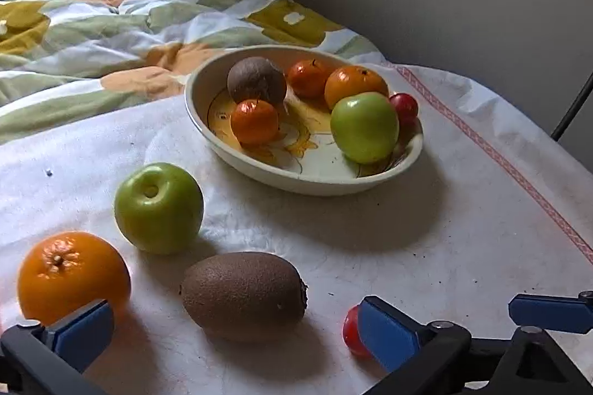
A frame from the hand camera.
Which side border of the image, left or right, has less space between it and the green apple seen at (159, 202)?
left
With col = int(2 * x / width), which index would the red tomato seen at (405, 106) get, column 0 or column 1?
column 1
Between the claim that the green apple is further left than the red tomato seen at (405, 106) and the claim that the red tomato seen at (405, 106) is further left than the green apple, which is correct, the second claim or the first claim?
the first claim
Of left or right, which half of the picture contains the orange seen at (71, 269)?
left
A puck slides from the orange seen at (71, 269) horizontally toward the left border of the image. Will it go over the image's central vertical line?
no
